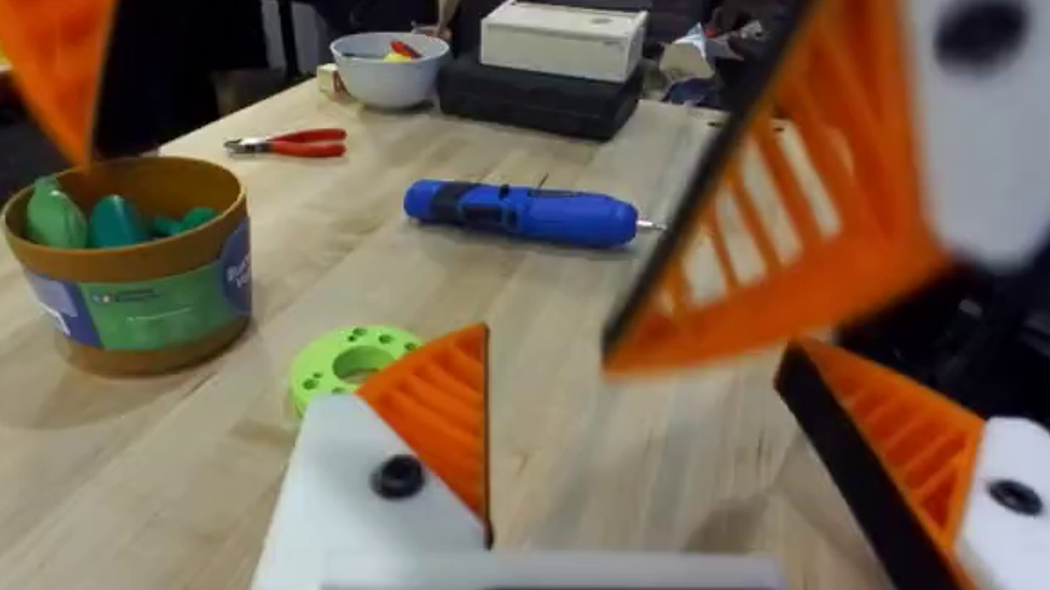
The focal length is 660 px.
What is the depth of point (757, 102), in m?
0.133
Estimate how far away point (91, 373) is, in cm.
42.5
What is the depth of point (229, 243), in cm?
40.6
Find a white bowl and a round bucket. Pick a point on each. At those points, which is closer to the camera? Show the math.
White bowl: pixel (388, 84), depth ≈ 82.0 cm
Round bucket: pixel (143, 301), depth ≈ 38.5 cm
Depths: 38.5 < 82.0
Closer: round bucket
